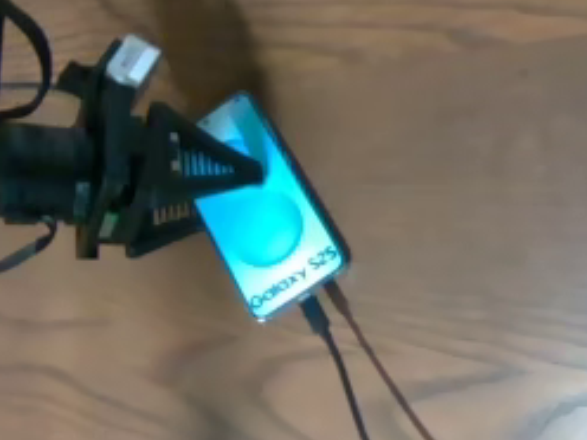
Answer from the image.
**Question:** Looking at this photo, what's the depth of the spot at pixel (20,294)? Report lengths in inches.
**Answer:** 29.8 inches

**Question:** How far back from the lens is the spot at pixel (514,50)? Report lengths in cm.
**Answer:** 40.5 centimetres

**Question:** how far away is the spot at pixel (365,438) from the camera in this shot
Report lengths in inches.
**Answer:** 19.2 inches

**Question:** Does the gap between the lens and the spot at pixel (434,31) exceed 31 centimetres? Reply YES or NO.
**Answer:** YES

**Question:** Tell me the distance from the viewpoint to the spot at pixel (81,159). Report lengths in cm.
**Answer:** 46.5 centimetres

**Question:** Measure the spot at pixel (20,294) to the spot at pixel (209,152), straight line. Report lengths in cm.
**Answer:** 34.2 centimetres

